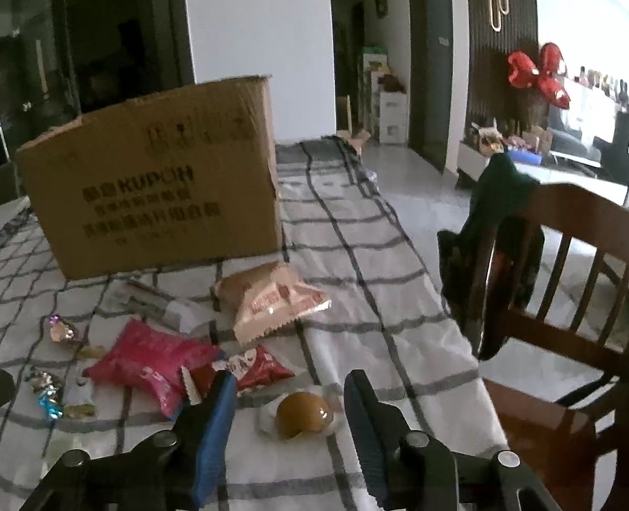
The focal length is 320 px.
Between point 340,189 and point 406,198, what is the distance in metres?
1.871

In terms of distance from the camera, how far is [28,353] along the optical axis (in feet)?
0.594

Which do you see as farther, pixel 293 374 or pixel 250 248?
pixel 250 248

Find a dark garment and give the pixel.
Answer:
[494, 203]

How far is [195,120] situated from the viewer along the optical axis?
0.675 ft

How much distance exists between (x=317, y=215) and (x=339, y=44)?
417.5 cm

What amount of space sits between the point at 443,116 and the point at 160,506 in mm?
3026

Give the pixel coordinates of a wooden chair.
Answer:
(583, 297)

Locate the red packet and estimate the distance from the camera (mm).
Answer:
(256, 367), 165 mm

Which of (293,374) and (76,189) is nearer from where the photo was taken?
(293,374)

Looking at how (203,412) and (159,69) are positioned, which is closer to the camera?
(203,412)

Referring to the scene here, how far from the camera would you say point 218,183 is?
0.238 meters

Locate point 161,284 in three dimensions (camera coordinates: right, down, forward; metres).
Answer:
(-0.131, 0.023, 0.254)

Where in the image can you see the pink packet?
(152,367)

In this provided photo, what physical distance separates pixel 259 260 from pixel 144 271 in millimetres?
111

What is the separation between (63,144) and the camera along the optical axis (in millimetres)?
188

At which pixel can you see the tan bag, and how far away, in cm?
(272,299), 19.0 cm

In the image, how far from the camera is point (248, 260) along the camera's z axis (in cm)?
27.9

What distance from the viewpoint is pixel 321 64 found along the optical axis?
1205 millimetres

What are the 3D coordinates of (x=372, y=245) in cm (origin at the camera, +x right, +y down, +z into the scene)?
(5.3, -1.0, 29.4)

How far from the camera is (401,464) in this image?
6.5 centimetres

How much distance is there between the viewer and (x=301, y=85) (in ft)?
4.094
